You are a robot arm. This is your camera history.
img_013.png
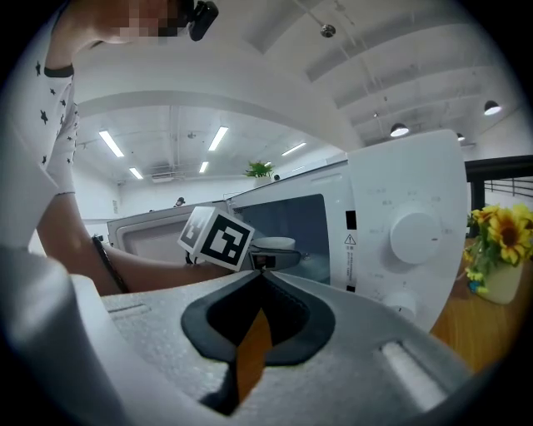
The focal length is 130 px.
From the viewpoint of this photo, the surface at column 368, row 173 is 3 inches away.
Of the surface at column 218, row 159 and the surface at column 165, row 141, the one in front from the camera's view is the surface at column 165, row 141.
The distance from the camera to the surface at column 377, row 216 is 3 inches.
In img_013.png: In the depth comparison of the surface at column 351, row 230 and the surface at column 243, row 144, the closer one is the surface at column 351, row 230.
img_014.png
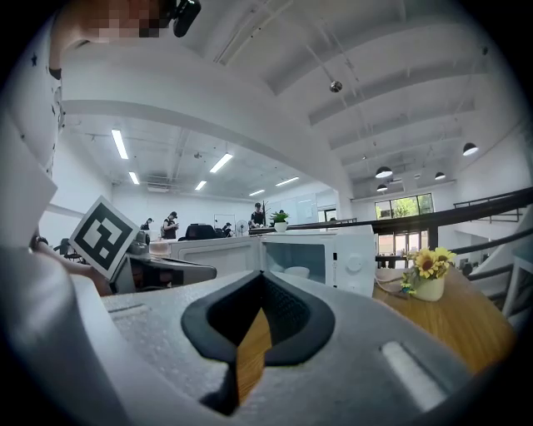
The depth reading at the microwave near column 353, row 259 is 10 inches.
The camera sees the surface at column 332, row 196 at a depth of 174 inches.
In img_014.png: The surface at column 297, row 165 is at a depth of 91 inches.
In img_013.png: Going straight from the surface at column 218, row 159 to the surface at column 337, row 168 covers 202 inches.
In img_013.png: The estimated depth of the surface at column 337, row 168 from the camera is 5 inches.
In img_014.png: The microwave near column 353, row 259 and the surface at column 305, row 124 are 133 inches apart.
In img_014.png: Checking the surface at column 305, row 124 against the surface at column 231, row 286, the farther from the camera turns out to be the surface at column 305, row 124.
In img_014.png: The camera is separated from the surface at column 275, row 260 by 25 inches.
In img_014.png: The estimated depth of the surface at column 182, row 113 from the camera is 36 inches.
